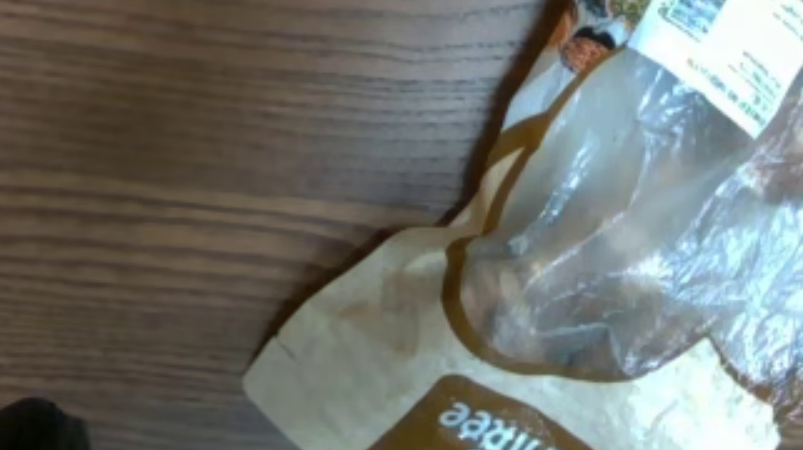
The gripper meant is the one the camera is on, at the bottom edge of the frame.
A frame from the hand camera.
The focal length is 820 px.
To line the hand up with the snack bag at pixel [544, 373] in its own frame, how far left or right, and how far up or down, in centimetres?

right by 2.2 cm, down by 7.9 cm

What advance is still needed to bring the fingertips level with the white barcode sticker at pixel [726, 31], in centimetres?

14.3 cm

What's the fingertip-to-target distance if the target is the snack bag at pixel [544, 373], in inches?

5.2 in

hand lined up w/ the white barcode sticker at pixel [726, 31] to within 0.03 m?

no

